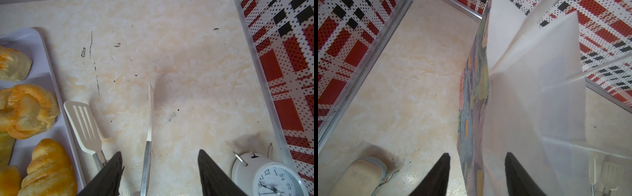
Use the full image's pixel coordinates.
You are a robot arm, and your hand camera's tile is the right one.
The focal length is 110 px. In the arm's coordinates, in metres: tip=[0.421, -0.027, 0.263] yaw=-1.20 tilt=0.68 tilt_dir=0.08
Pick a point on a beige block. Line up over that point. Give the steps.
Beige block: pixel (357, 178)
Spot straight below the gripper: (458, 130)
Error right in the picture: about -0.213 m
Error up in the picture: about -0.081 m
Picture right, in the arm's axes = (cos(yaw), sin(yaw)) = (cos(-1.20), sin(-1.20)) = (0.362, -0.932)
Picture up, in the arm's axes = (-sin(yaw), cos(yaw)) = (0.932, 0.362)
Move = error right * picture right + error up * picture up = -0.213 * (0.362, -0.932) + (-0.081) * (0.932, 0.362) = (-0.153, 0.169) m
New position = tip + move = (0.421, -0.027) + (-0.153, 0.169) = (0.268, 0.142) m
Distance to move = sqrt((-0.153)^2 + 0.169^2) = 0.228 m
Already lined up (within 0.02 m)? 0.228 >= 0.02, so no
